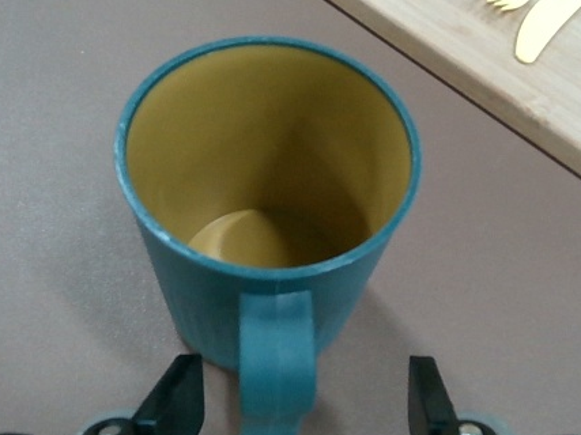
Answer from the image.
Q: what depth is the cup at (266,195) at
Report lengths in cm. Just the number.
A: 22.6
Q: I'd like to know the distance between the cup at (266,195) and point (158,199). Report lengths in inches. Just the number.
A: 2.5
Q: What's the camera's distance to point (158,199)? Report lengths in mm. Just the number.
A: 171
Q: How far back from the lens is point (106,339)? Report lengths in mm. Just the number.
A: 208
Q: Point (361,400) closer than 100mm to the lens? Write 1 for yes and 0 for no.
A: 0
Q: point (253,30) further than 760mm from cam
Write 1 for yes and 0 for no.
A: 0
